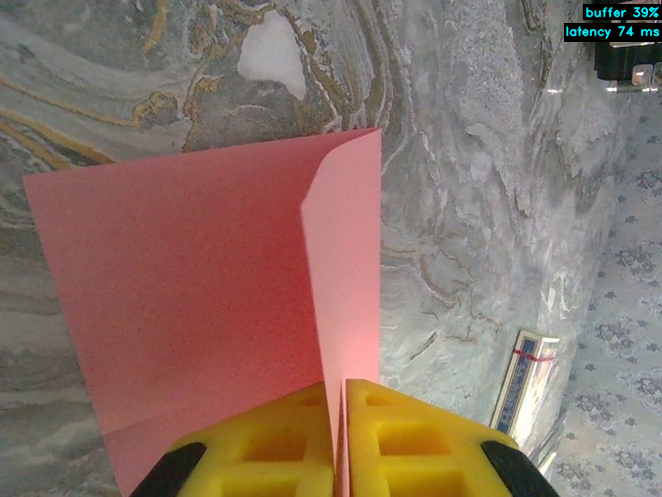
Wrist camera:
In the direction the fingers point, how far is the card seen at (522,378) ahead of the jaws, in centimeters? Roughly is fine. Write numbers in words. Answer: Seventeen centimetres.
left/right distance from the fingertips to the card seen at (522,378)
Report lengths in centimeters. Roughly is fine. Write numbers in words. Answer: Fourteen centimetres to the right.
